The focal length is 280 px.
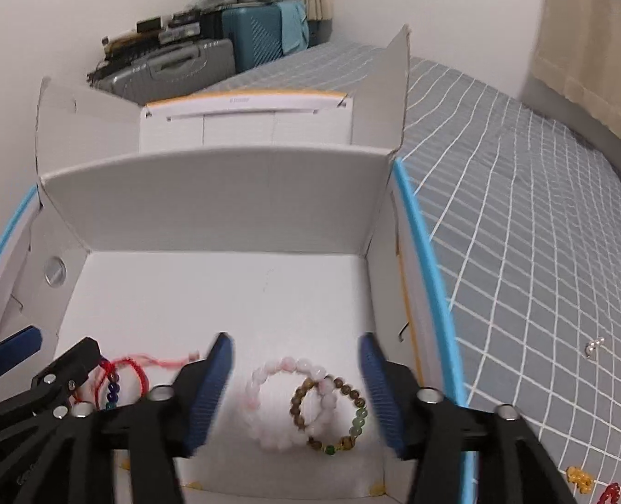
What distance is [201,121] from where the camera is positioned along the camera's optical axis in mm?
384

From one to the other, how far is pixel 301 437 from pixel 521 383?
0.214m

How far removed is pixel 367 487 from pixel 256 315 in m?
0.171

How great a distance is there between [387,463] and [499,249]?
29.5cm

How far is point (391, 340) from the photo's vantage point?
0.186 meters

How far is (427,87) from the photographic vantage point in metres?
0.728

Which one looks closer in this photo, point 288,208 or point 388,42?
point 288,208

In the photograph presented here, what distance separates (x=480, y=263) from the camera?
295 millimetres

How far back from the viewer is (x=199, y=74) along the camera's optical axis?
27.57 inches

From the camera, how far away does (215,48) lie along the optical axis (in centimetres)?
69.1

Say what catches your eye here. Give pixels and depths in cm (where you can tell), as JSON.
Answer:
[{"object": "red cord bracelet", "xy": [126, 366]}, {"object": "brown-and-green bead bracelet", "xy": [329, 412]}, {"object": "pink bead bracelet", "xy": [273, 384]}, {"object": "open white cardboard box", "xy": [218, 191], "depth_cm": 21.7}]

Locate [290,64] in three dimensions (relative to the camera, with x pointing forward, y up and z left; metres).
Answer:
(0.803, 0.637, 0.060)

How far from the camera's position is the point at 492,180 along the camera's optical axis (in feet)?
1.444

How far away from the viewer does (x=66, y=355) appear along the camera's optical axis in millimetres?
97

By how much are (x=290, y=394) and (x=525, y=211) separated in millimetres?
473

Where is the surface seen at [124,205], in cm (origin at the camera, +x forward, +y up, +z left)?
(21.9, 4.6, 17.1)

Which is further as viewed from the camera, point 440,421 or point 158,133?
point 158,133

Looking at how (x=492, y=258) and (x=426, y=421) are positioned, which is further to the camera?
(x=492, y=258)
